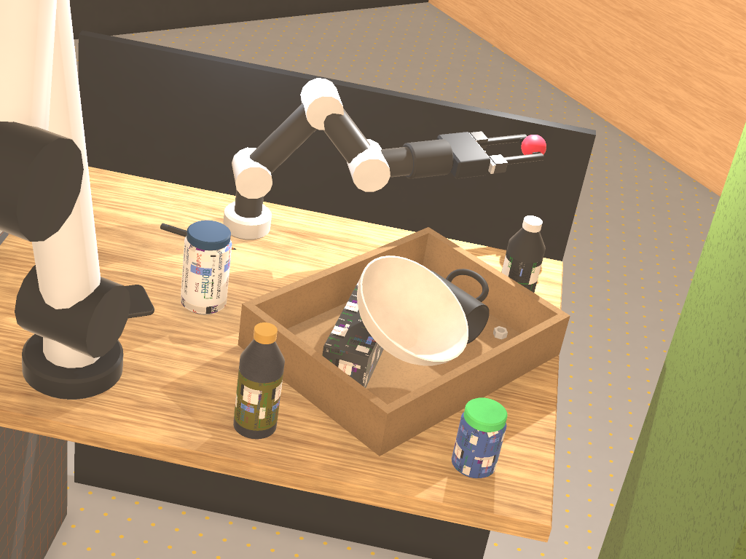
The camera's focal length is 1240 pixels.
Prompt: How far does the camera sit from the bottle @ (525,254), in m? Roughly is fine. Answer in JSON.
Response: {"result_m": 2.0}

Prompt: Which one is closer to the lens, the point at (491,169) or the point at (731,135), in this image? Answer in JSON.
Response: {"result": "point at (491,169)"}

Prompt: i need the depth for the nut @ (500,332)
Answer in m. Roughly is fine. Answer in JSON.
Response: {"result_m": 1.9}

